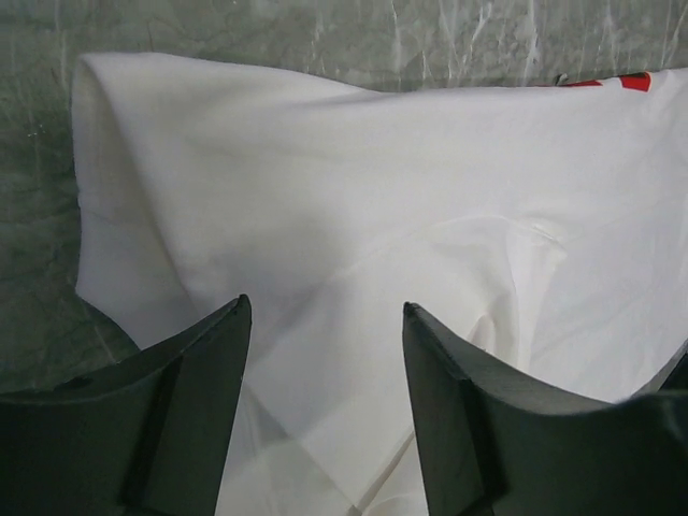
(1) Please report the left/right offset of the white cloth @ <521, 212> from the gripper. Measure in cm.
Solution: 12.2 centimeters right
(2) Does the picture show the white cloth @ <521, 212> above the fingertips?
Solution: yes
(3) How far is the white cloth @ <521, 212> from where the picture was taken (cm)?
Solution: ~27.5 centimeters
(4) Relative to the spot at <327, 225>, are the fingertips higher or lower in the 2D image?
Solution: lower
